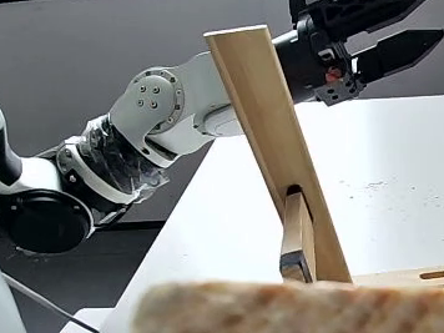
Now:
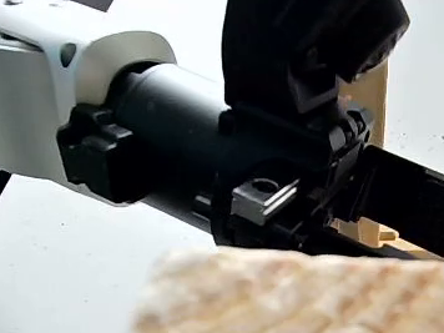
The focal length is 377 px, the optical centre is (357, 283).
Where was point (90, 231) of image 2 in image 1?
hidden
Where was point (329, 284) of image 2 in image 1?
moved
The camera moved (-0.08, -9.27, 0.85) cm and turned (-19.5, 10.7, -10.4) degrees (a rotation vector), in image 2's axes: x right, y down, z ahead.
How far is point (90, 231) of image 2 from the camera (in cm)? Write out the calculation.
Same point in image 1: hidden, so can't triangulate
Depth by eye ≈ 30.6 cm
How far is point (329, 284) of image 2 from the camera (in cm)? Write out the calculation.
Same point in image 1: it moved, so can't triangulate
Depth by eye ≈ 6.5 cm
